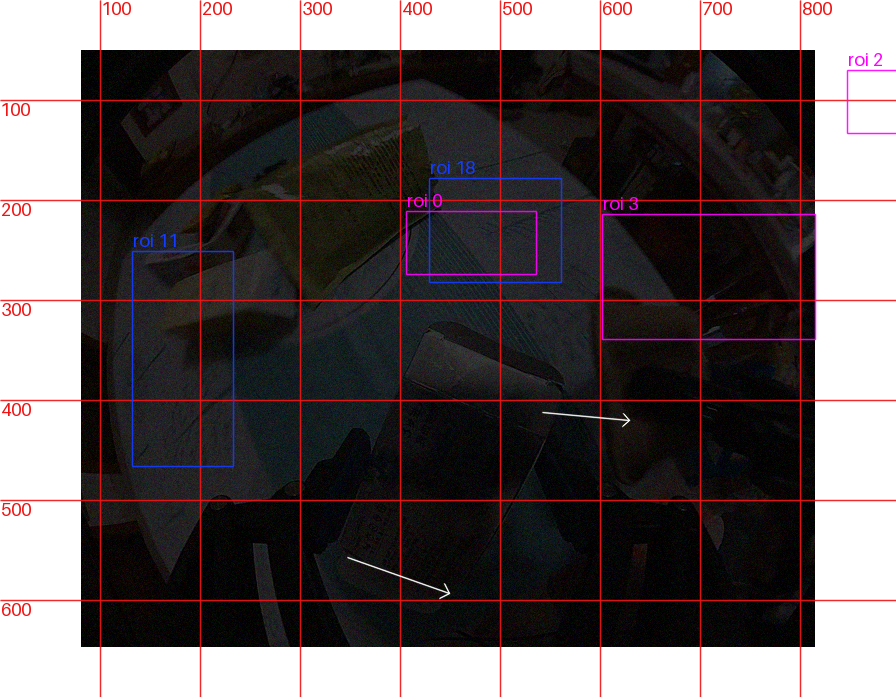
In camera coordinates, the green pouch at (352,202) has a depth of 17.2 centimetres.
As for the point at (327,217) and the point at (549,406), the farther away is the point at (327,217).
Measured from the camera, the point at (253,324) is 17.7 centimetres away.
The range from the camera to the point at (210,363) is 17.7 centimetres.
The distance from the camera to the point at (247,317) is 16.3 centimetres.
